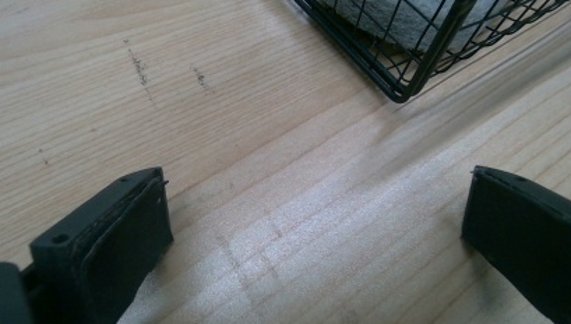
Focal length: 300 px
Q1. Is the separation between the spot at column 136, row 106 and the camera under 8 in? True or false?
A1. True

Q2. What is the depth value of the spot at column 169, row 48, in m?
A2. 0.135 m

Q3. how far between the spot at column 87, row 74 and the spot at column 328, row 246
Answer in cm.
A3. 12.2 cm

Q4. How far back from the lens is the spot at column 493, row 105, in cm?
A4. 12.1 cm

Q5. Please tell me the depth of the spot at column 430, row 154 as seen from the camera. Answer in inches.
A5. 4.4 in

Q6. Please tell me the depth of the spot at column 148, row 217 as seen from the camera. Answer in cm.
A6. 7.3 cm

